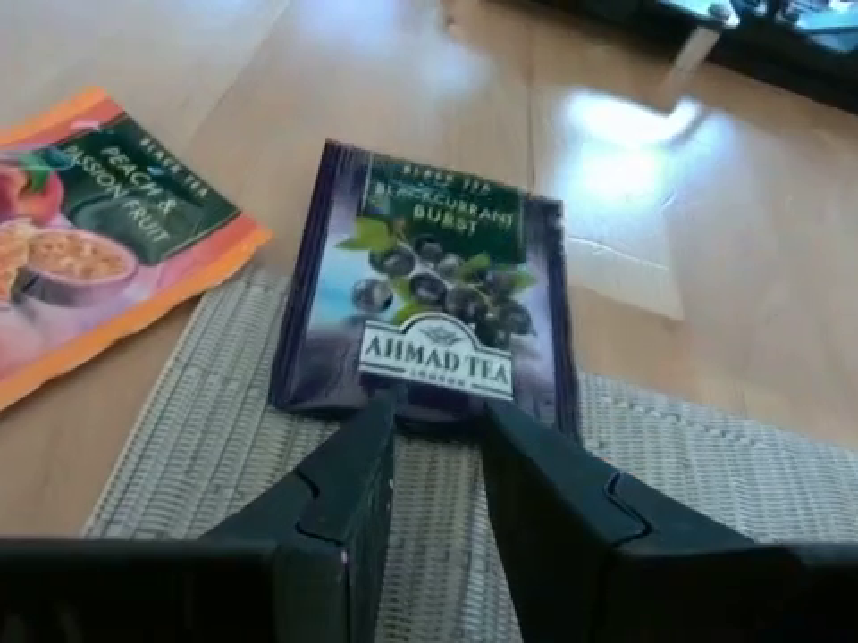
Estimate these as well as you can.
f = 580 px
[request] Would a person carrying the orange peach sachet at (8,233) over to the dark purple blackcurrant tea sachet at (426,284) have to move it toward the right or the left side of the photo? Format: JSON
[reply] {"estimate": "right"}
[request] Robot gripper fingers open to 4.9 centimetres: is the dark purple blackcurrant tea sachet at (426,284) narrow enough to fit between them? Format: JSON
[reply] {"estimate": false}
